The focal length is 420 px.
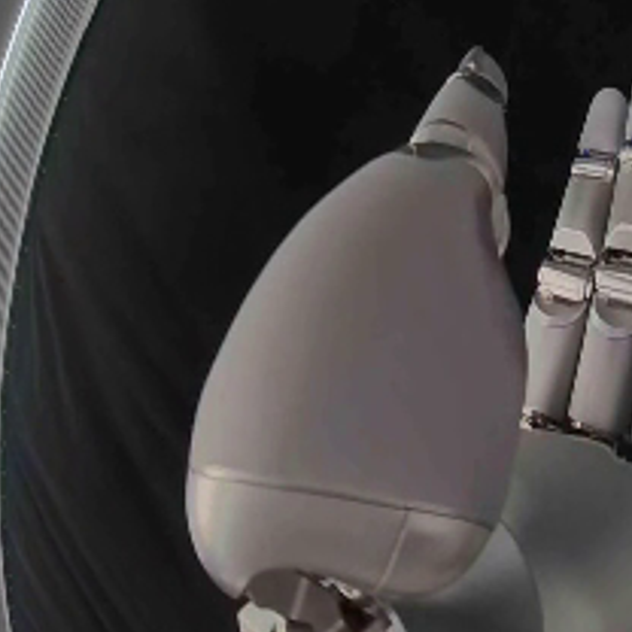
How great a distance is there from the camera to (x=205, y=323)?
0.768m

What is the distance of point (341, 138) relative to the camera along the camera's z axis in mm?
635

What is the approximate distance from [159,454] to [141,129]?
53.1 centimetres

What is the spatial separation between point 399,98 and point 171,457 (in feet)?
2.212

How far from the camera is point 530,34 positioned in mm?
481

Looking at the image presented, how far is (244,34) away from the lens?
0.738 metres

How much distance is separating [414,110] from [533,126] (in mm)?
182

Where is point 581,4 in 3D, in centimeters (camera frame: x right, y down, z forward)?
(37.0, -36.5, 43.6)

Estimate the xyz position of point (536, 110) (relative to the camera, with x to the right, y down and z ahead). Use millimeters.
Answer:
(301, -228, 487)

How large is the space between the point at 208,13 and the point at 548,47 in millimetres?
690

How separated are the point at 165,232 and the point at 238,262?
0.200 m

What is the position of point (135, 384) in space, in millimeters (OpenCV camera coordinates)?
(-380, 123, 872)

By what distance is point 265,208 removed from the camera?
2.308 feet

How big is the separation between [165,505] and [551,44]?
37.86 inches

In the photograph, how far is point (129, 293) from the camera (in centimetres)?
88.3

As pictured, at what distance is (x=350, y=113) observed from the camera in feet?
2.054

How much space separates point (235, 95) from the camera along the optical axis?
0.743 m

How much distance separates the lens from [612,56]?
43.3 centimetres
